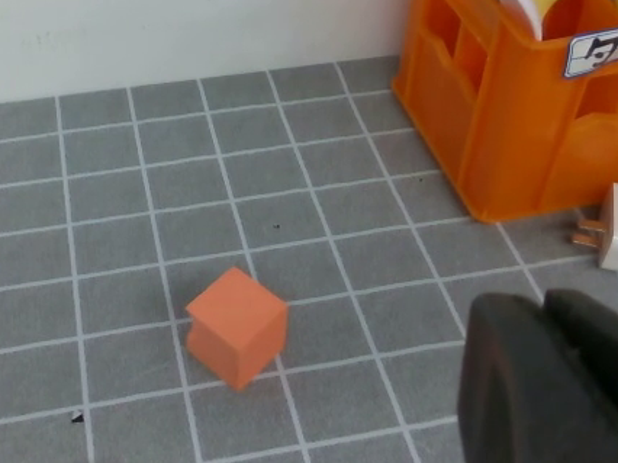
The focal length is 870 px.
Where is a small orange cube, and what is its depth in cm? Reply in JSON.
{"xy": [238, 327], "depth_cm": 42.7}
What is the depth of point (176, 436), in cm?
42.5
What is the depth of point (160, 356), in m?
0.458
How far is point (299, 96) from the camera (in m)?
0.614
